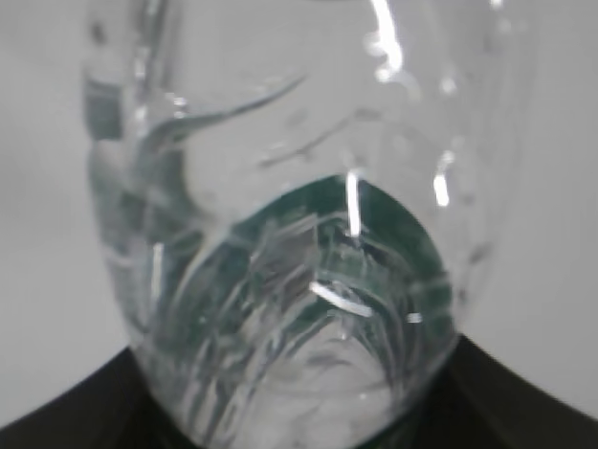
Input: What's the camera-distance offset of the spot at (57,271) beyond the spot at (140,392)?
Output: 29.2 centimetres
Input: What's the camera-distance offset of the spot at (174,431) beyond the spot at (84,428)?
Output: 2.6 centimetres
Input: If you stretched a string from the spot at (84,428) straight to the spot at (57,271), how long would it be?
Output: 34.1 centimetres
Input: camera to the spot at (81,245) distance pls
Output: 37.8 centimetres
Input: please estimate depth for the spot at (547,282)
Output: 36.2 centimetres
Input: does the spot at (45,145) exceed 73 centimetres in distance from the camera
Reply YES or NO.
Output: NO
Input: In the actual world, the spot at (81,245) is how far from the spot at (174,431)?
Output: 32.5 centimetres
